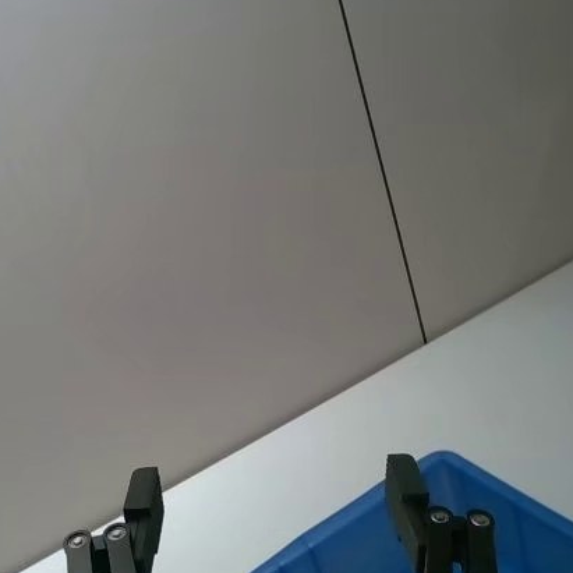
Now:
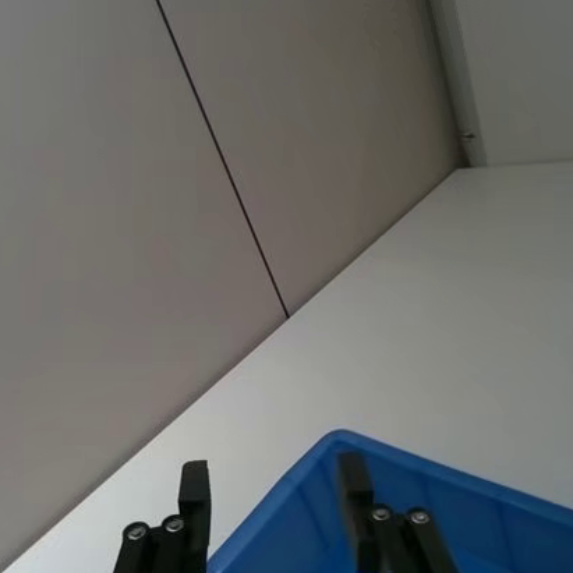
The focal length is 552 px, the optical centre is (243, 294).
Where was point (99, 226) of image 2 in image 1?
[263, 231]
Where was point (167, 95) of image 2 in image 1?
[343, 121]
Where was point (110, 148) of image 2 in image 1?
[284, 164]
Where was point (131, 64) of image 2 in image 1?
[314, 92]
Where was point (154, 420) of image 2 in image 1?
[281, 411]
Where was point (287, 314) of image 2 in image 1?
[425, 340]
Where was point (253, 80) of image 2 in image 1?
[427, 112]
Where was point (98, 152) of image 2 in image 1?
[273, 166]
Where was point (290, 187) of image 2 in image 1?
[450, 217]
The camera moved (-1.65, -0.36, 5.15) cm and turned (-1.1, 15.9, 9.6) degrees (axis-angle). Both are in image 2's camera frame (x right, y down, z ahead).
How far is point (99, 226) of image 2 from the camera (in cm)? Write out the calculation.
Match in image 1: (263, 231)
Lens distortion: small
Without the rotation = (263, 231) rotated by (1.1, -15.9, -9.6) degrees = (95, 229)
Shift in x = 95 - 99 = -4 px, too small to triangulate
Depth by eye ≈ 51.9 cm
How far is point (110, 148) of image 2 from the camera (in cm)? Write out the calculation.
Match in image 1: (284, 164)
Lens distortion: small
Without the rotation = (284, 164) rotated by (1.1, -15.9, -9.6) degrees = (106, 157)
Shift in y = 157 - 148 = 9 px, too small to triangulate
Depth by eye ≈ 51.9 cm
